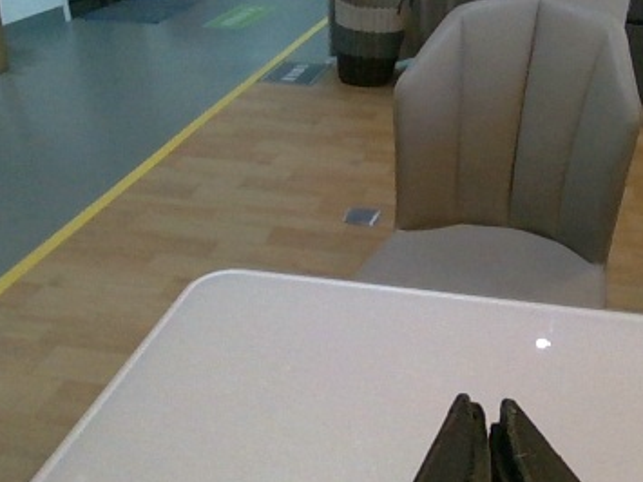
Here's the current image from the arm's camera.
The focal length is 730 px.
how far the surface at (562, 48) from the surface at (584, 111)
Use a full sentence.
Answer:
A string stretched from the surface at (562, 48) to the surface at (584, 111) would measure 112 mm.
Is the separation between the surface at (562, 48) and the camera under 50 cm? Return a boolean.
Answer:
False
